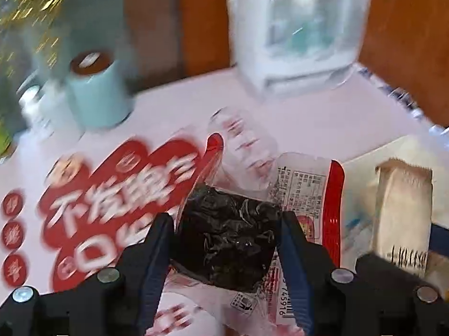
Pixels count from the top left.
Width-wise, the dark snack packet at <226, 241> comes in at 38mm.
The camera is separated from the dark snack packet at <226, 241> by 107mm.
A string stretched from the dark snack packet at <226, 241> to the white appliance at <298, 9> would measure 527mm.
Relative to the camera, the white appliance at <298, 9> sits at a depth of 512mm.
